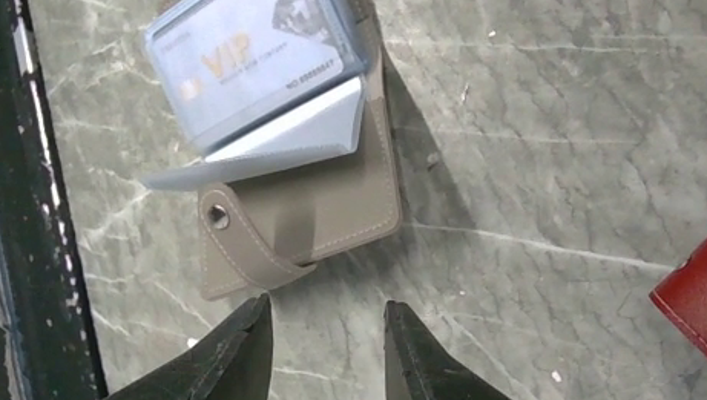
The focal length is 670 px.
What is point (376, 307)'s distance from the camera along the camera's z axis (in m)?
0.290

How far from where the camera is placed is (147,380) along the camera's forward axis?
0.095 meters

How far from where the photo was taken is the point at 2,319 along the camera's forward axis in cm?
40.9

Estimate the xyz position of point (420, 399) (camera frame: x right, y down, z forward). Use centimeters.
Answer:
(0.9, 2.7, 8.8)

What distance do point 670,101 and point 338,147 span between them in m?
0.122

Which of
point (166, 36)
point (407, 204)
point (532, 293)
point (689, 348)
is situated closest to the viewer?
point (689, 348)

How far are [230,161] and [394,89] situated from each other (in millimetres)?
75

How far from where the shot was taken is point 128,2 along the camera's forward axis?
1.180 ft

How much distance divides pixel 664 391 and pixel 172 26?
25.4 cm

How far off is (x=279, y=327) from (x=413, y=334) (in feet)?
0.673

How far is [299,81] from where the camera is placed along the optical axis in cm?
28.5

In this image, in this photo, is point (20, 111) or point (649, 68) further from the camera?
point (20, 111)

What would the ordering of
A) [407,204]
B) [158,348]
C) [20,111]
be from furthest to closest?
[20,111] > [158,348] > [407,204]

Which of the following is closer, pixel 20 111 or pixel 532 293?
pixel 532 293

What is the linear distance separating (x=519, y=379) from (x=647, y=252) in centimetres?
6.9

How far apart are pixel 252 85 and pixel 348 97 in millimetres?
47

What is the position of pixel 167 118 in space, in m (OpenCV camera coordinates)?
(-0.096, -0.042, 0.347)

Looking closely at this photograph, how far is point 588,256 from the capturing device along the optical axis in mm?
247

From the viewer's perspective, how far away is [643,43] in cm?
23.8

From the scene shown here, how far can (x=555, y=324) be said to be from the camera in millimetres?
253

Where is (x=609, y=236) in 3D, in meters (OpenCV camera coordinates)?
(0.094, 0.014, 0.243)

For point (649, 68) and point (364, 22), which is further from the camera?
point (364, 22)

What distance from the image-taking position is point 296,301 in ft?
1.017
